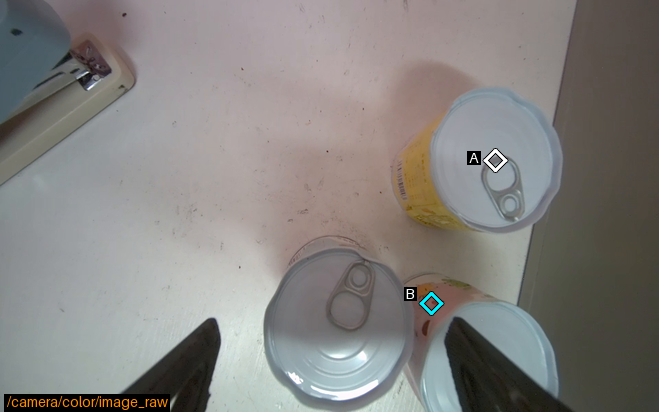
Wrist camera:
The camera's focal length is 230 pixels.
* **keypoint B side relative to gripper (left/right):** right
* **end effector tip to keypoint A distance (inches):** 4.7
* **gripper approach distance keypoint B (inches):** 1.4
